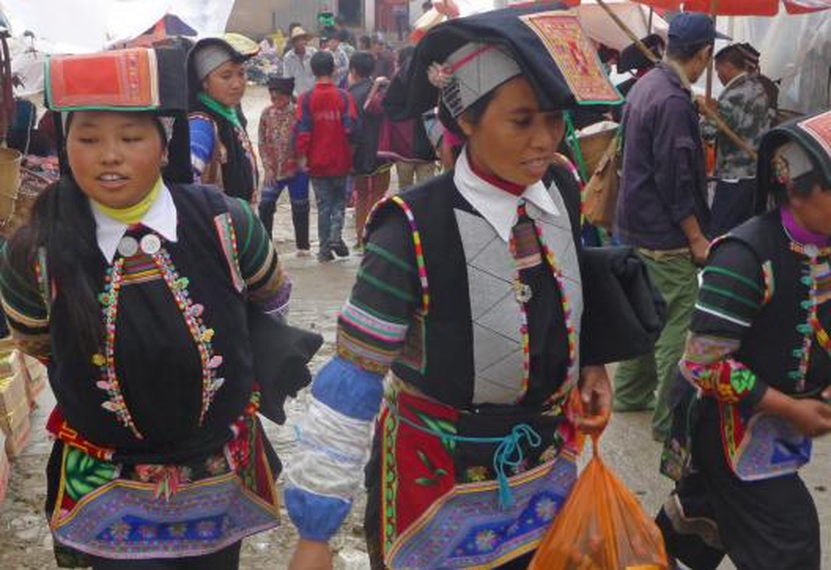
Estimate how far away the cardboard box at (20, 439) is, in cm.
500.2
